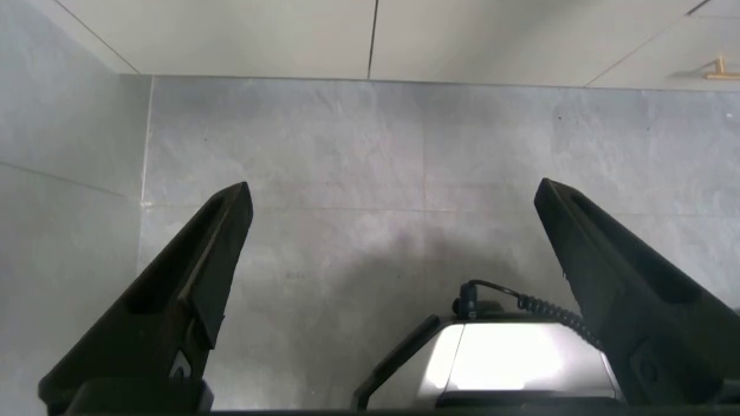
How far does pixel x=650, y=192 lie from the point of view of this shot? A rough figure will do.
About 83 cm.

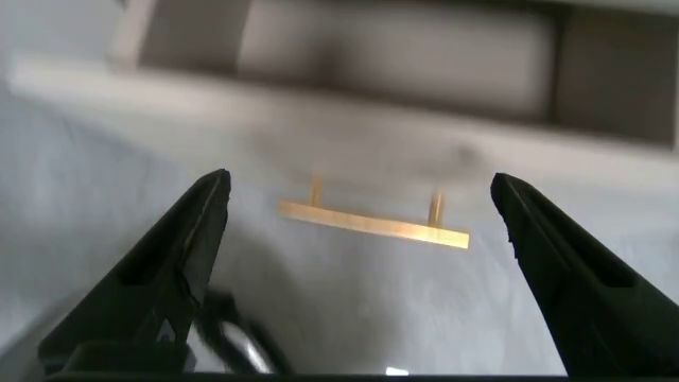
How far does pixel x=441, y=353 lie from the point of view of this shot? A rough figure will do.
About 65 cm.

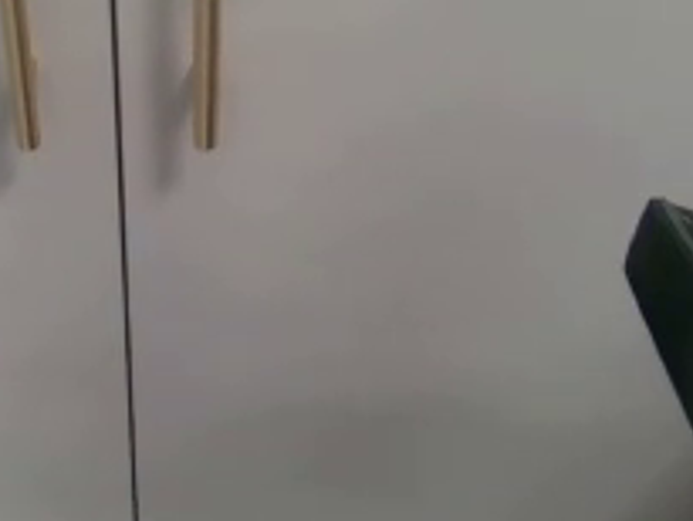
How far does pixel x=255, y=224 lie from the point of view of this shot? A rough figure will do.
About 57 cm.

